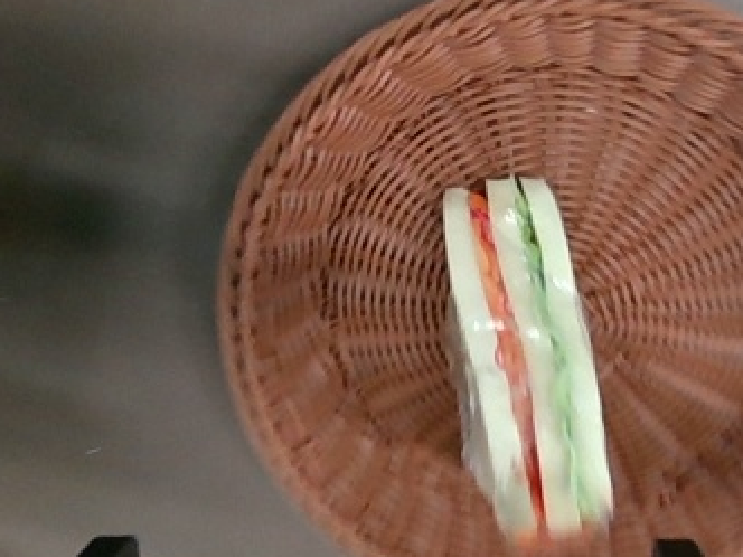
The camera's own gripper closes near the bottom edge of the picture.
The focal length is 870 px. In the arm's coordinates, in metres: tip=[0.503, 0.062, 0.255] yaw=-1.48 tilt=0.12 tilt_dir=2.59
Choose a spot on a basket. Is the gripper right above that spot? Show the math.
Basket: pixel (730, 173)
Going straight down, the gripper lands at: (470, 273)
Gap right in the image ≈ 0.115 m
Gap up in the image ≈ 0.034 m
Image right, in the arm's axes = (cos(yaw), sin(yaw)) = (cos(-1.48), sin(-1.48)) = (0.091, -0.996)
Image up, in the arm's axes = (-sin(yaw), cos(yaw)) = (0.996, 0.091)
Move = gap right × image right + gap up × image up = 0.115 × (0.091, -0.996) + 0.034 × (0.996, 0.091) = (0.044, -0.111) m
New position = tip + move = (0.503, 0.062) + (0.044, -0.111) = (0.547, -0.049) m
Length of the move = √(0.044² + (-0.111)²) = 0.119 m
Lined up (within 0.02 m)? 0.119 ≥ 0.02, so no
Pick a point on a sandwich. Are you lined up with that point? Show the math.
Sandwich: pixel (518, 361)
Going straight down, the gripper lands at: (470, 273)
Gap right in the image ≈ 0.020 m
Gap up in the image ≈ -0.029 m
Image right, in the arm's axes = (cos(yaw), sin(yaw)) = (cos(-1.48), sin(-1.48)) = (0.091, -0.996)
Image up, in the arm's axes = (-sin(yaw), cos(yaw)) = (0.996, 0.091)
Move = gap right × image right + gap up × image up = 0.020 × (0.091, -0.996) + (-0.029) × (0.996, 0.091) = (-0.027, -0.023) m
New position = tip + move = (0.503, 0.062) + (-0.027, -0.023) = (0.476, 0.039) m
Length of the move = √((-0.027)² + (-0.023)²) = 0.035 m
Lined up (within 0.02 m)? 0.035 ≥ 0.02, so no
